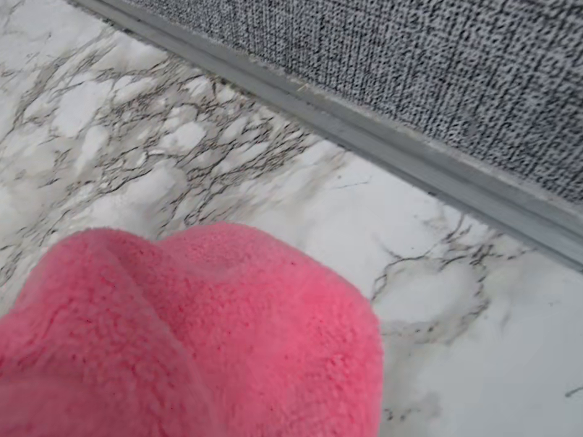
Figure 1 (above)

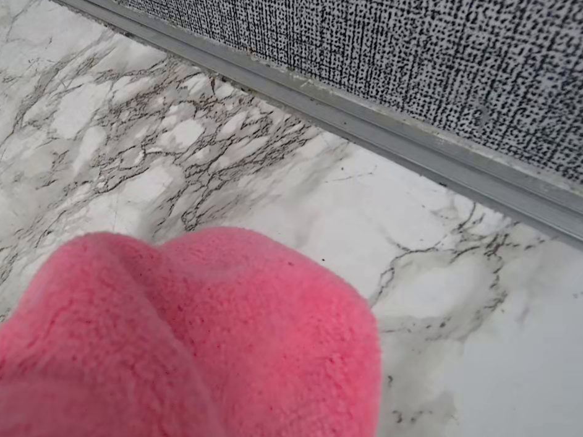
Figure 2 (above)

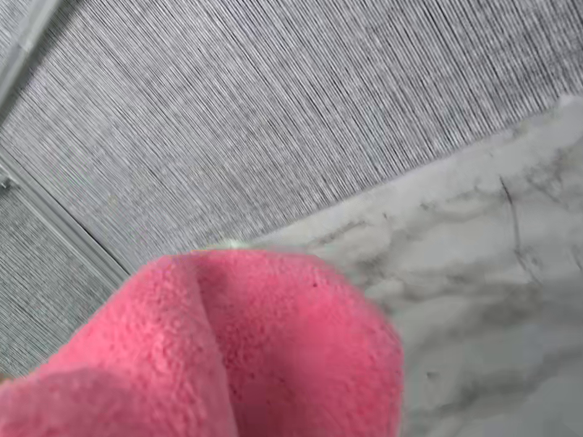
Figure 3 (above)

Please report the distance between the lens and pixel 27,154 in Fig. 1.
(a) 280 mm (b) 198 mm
(a) 280 mm
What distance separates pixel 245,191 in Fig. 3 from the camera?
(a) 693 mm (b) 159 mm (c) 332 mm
(a) 693 mm
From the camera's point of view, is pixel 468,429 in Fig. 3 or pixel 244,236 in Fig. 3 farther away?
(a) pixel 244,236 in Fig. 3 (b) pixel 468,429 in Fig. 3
(a) pixel 244,236 in Fig. 3
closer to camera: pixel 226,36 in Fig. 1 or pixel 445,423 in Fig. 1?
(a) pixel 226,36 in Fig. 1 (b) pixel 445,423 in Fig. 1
(b) pixel 445,423 in Fig. 1
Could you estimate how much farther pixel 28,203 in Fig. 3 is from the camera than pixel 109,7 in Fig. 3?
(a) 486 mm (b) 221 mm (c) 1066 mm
(b) 221 mm
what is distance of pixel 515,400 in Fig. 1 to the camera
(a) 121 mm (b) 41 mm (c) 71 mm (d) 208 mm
(d) 208 mm
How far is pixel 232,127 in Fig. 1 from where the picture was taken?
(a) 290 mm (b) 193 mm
(a) 290 mm
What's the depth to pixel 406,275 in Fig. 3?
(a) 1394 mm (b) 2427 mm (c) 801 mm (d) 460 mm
(d) 460 mm
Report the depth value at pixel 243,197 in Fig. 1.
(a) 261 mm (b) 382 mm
(a) 261 mm
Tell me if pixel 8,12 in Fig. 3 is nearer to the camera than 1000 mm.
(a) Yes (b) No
(a) Yes
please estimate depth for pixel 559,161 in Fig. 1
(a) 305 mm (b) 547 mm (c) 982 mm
(a) 305 mm
